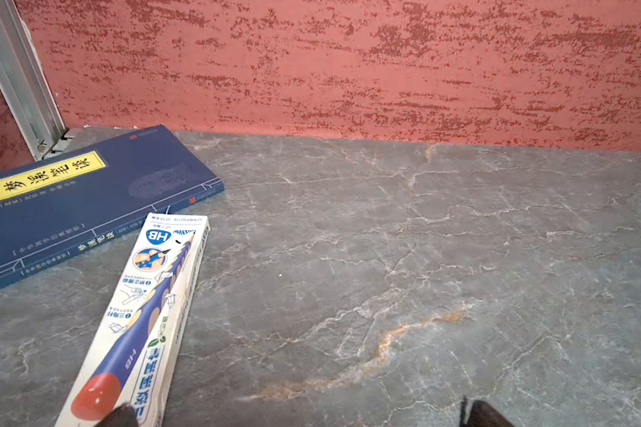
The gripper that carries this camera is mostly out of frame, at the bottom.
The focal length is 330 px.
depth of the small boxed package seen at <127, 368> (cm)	19
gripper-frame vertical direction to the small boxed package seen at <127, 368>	down
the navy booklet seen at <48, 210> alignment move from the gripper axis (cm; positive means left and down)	21, 2
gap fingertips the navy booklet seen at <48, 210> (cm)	29
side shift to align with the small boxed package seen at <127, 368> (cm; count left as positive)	10
